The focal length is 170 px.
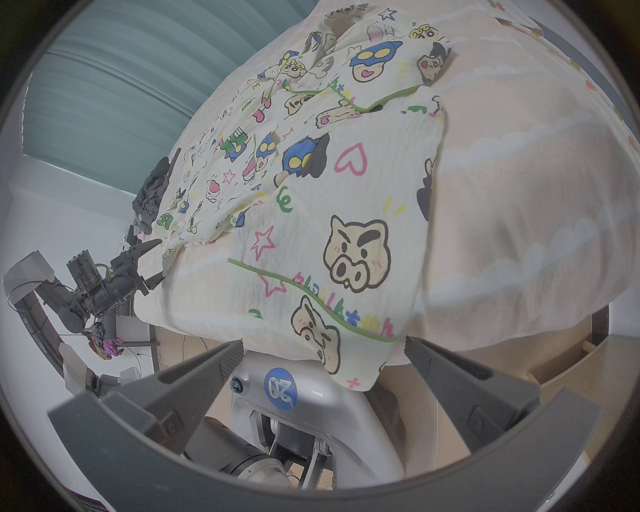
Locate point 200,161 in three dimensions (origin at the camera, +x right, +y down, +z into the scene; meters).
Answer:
(-0.268, -0.215, 0.313)

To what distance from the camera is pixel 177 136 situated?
1.177m

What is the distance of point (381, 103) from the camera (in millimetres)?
95

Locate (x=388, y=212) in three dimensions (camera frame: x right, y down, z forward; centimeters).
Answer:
(3.6, -2.3, 8.4)

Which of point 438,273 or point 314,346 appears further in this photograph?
point 314,346

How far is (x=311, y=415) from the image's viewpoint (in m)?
0.268

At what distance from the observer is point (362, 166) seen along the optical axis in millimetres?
93

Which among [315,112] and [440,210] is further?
[315,112]

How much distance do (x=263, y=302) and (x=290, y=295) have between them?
0.097ft

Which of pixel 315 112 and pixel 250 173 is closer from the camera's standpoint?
pixel 315 112

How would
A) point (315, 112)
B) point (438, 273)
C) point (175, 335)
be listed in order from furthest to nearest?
point (175, 335) → point (315, 112) → point (438, 273)

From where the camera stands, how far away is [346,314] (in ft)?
0.300

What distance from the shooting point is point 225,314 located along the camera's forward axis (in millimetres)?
167

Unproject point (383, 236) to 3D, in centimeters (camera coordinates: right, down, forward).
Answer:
(3.3, -1.0, 8.5)

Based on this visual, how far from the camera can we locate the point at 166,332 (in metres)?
1.404

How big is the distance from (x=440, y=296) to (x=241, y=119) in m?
0.333

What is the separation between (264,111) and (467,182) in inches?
9.40

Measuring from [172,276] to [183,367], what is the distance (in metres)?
0.325

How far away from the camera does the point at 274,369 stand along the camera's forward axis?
0.340 m

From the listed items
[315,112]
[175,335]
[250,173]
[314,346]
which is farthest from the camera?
[175,335]

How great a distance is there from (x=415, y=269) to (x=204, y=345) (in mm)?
1288

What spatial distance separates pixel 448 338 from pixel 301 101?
0.779 ft

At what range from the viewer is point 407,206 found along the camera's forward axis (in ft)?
0.261
